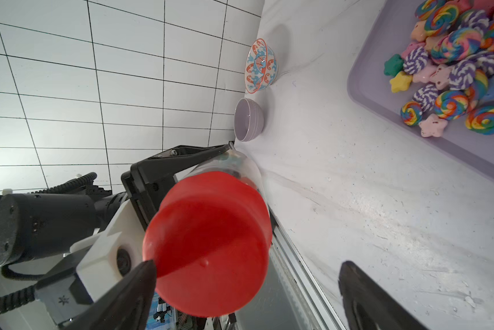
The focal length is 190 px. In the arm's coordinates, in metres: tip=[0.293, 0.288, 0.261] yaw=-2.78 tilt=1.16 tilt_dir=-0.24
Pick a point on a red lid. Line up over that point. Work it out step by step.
Red lid: pixel (207, 239)
Spot straight below the gripper: (248, 271)
Error right in the picture ~ -0.003 m
Error up in the picture ~ 0.016 m
Picture right, in the arm's axes = (cos(yaw), sin(yaw)) = (cos(-2.78), sin(-2.78)) = (-0.935, -0.354)
Picture up, in the arm's axes = (-sin(yaw), cos(yaw)) = (0.354, -0.935)
Move = error right * picture right + error up * picture up = -0.003 * (-0.935, -0.354) + 0.016 * (0.354, -0.935) = (0.008, -0.014) m
New position = tip + move = (0.293, 0.288) + (0.008, -0.014) = (0.301, 0.274) m
Distance to move = sqrt(0.008**2 + (-0.014)**2) = 0.016 m
Lined up to begin with (within 0.02 m)? 0.016 < 0.02, so yes
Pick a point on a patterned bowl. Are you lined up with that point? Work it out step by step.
Patterned bowl: pixel (267, 63)
Spot straight below the gripper: (248, 271)
Error right in the picture ~ -0.276 m, ignoring height (the point only appears right of the landing spot because of the viewpoint)
Error up in the picture ~ 0.293 m
Picture right, in the arm's axes = (cos(yaw), sin(yaw)) = (cos(-2.78), sin(-2.78)) = (-0.935, -0.354)
Picture up, in the arm's axes = (-sin(yaw), cos(yaw)) = (0.354, -0.935)
Move = error right * picture right + error up * picture up = -0.276 * (-0.935, -0.354) + 0.293 * (0.354, -0.935) = (0.362, -0.176) m
New position = tip + move = (0.293, 0.288) + (0.362, -0.176) = (0.655, 0.112) m
Distance to move = sqrt(0.362**2 + (-0.176)**2) = 0.403 m
Lined up (within 0.02 m)? 0.403 >= 0.02, so no
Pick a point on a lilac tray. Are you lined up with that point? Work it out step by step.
Lilac tray: pixel (370, 93)
Spot straight below the gripper: (248, 271)
Error right in the picture ~ -0.072 m, ignoring height (the point only appears right of the landing spot because of the viewpoint)
Error up in the picture ~ 0.160 m
Picture right, in the arm's axes = (cos(yaw), sin(yaw)) = (cos(-2.78), sin(-2.78)) = (-0.935, -0.354)
Picture up, in the arm's axes = (-sin(yaw), cos(yaw)) = (0.354, -0.935)
Move = error right * picture right + error up * picture up = -0.072 * (-0.935, -0.354) + 0.160 * (0.354, -0.935) = (0.124, -0.124) m
New position = tip + move = (0.293, 0.288) + (0.124, -0.124) = (0.417, 0.164) m
Distance to move = sqrt(0.124**2 + (-0.124)**2) = 0.175 m
Lined up (within 0.02 m)? 0.175 >= 0.02, so no
